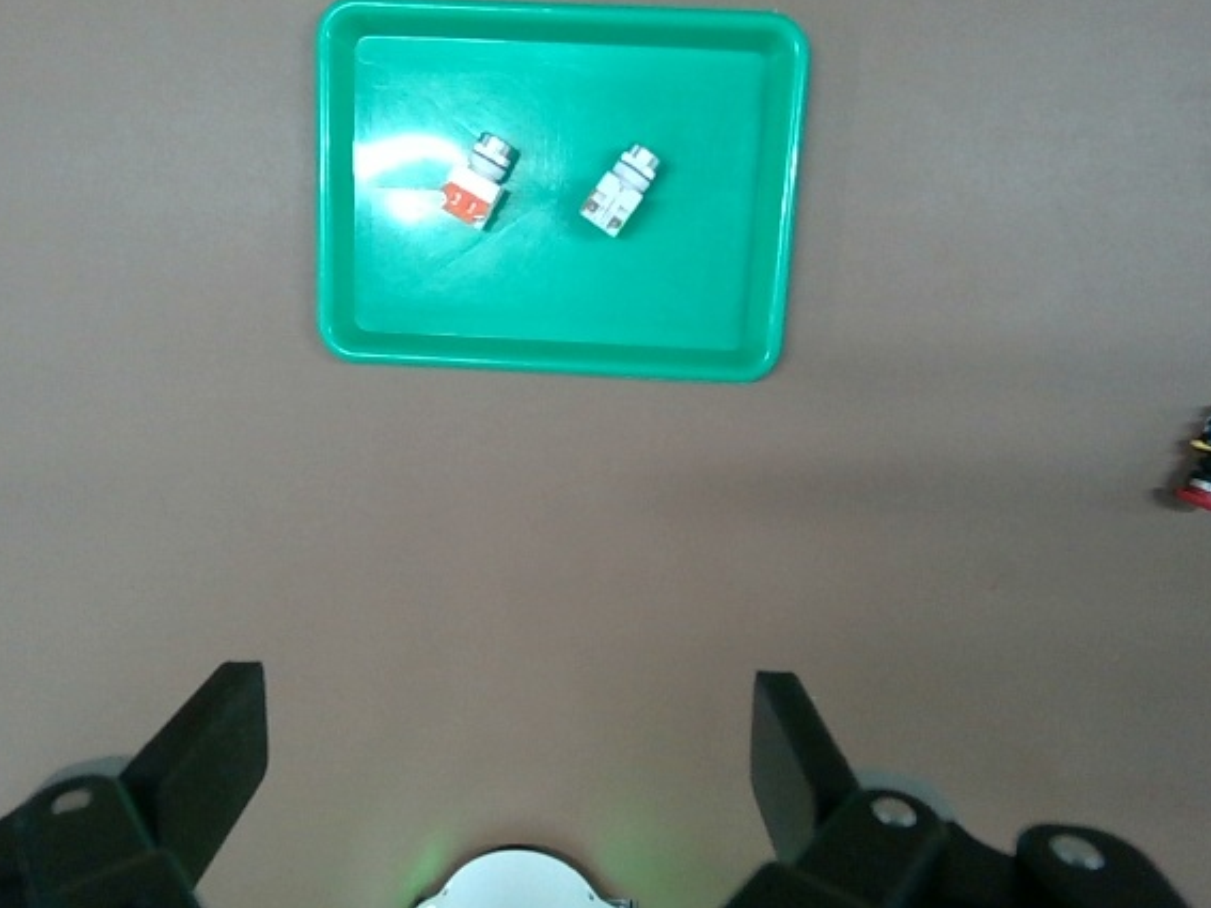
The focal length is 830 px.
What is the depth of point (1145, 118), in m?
0.58
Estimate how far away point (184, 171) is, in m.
0.61
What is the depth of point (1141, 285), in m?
0.60
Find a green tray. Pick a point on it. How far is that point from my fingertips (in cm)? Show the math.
Where the fingertips would meet: pixel (510, 719), depth ≈ 16.4 cm
Green tray: pixel (675, 300), depth ≈ 61.8 cm
Forward = object depth − fingertip depth = 61.8 − 16.4 = 45.4 cm
Right of the fingertips ≈ 9.5 cm
Down from the fingertips ≈ -14.2 cm
Straight-line distance = √(forward² + right² + down²) = √(45.4² + 9.5² + (-14.2)²) = 48.5 cm
